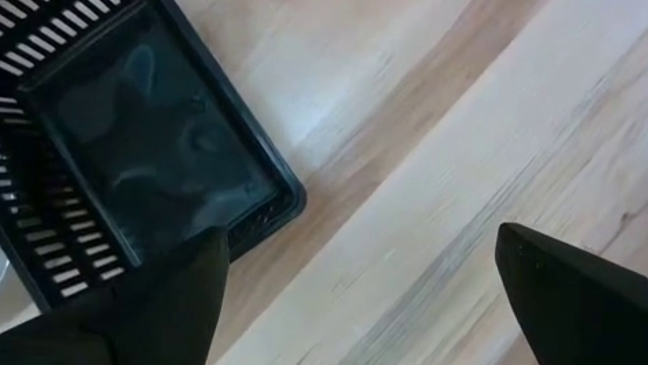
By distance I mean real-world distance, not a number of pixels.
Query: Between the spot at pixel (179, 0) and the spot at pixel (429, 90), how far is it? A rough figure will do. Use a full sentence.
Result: The straight-line distance between the spot at pixel (429, 90) and the spot at pixel (179, 0) is 14 cm.
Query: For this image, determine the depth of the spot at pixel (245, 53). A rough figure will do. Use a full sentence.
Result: The camera's distance to the spot at pixel (245, 53) comes out to 23 cm.
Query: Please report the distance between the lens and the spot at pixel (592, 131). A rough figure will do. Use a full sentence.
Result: The image puts the spot at pixel (592, 131) at a depth of 21 cm.
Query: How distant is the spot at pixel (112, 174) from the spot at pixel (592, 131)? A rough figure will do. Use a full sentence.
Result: The 3D distance between the spot at pixel (592, 131) and the spot at pixel (112, 174) comes to 24 cm.
